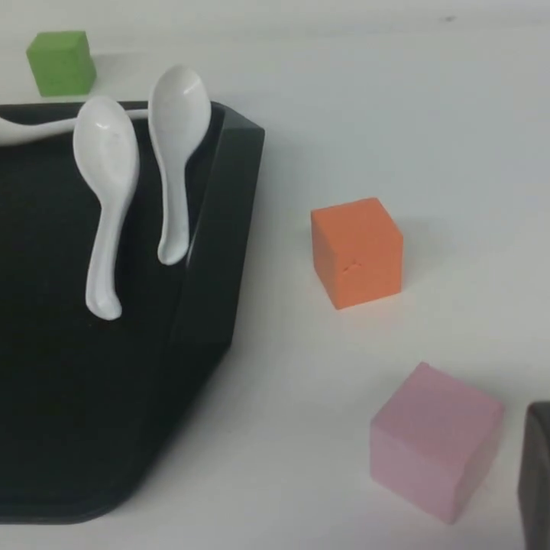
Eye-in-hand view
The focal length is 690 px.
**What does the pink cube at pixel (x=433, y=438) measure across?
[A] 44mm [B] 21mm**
[A] 44mm

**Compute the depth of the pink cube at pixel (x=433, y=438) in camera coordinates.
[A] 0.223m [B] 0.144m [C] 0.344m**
[A] 0.223m

